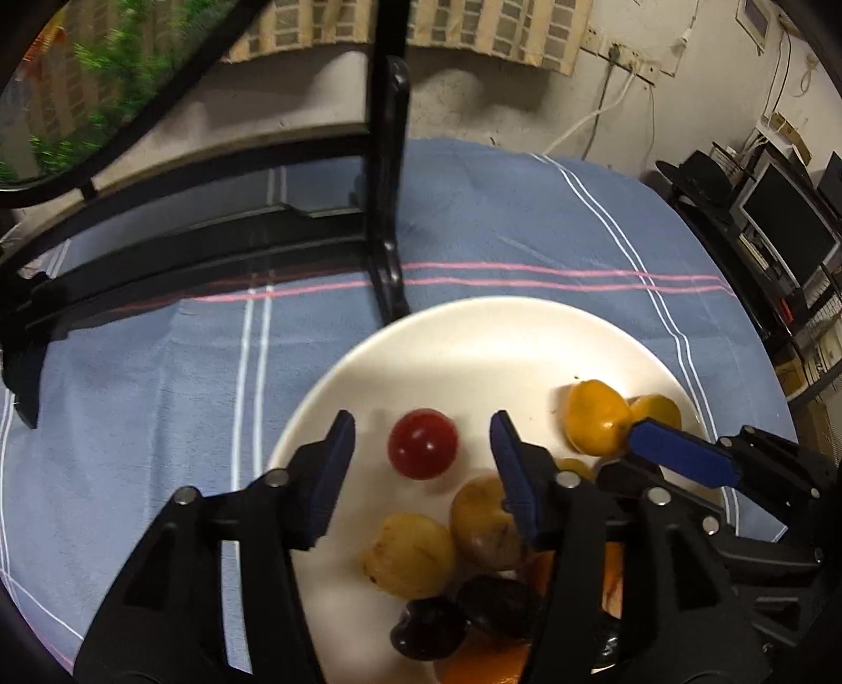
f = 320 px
From this vantage point, how far off is the orange fruit? Round it.
Answer:
14cm
the depth at the white plate? Round it.
Answer:
17cm
Please report the distance between the lens and the black stand. Round it.
Answer:
15cm
Do you know how wide the red cherry tomato is? Round it.
Answer:
3cm
